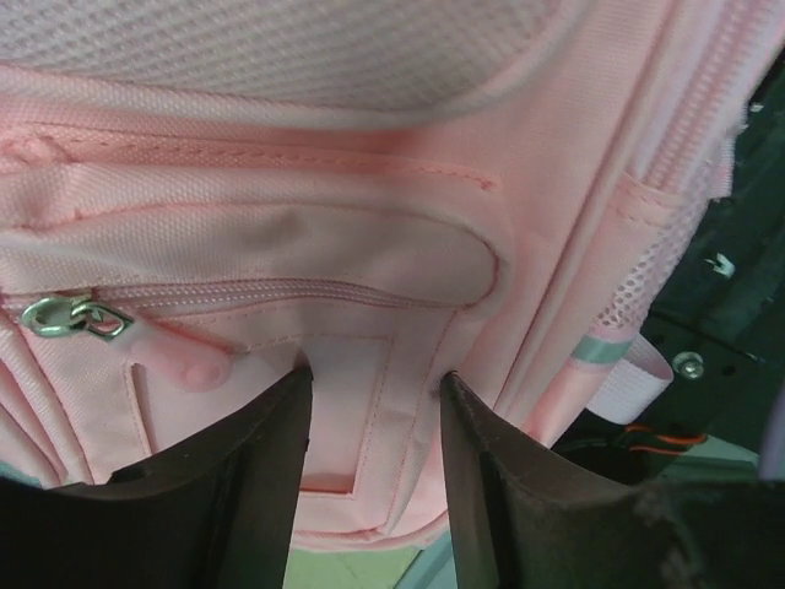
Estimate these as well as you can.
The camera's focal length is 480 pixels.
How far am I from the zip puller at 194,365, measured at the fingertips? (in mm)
52
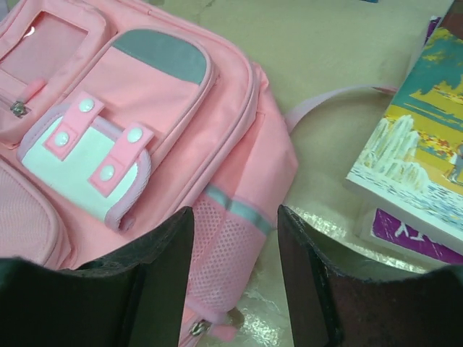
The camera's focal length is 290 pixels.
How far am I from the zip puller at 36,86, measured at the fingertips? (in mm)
222
